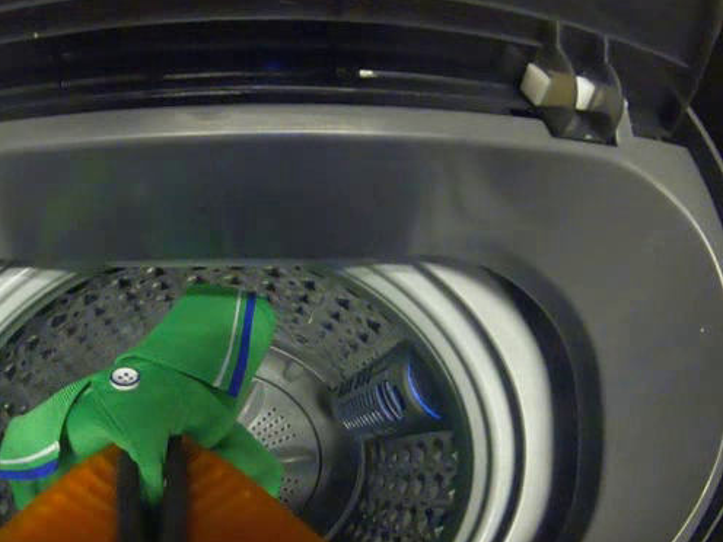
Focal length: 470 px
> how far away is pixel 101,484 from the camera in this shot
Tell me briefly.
Roughly 0.098 m.
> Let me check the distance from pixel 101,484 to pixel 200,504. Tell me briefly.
Looks like 0.029 m.
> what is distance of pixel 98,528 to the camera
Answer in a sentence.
The depth is 0.080 m.
